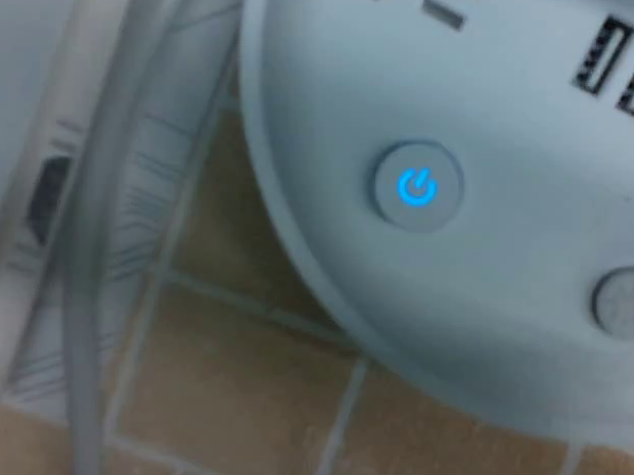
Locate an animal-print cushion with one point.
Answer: I can't tell, because I don't see any animal-print cushion.
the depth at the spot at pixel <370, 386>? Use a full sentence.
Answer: The spot at pixel <370, 386> lies at roughly 19.6 centimetres from the camera.
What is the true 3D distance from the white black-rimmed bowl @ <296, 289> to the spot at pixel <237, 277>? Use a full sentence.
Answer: I can't find the white black-rimmed bowl in this picture.
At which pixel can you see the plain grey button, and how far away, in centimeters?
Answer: <631, 302>, 15.5 centimetres
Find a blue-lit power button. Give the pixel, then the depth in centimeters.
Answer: <416, 186>, 15.7 centimetres
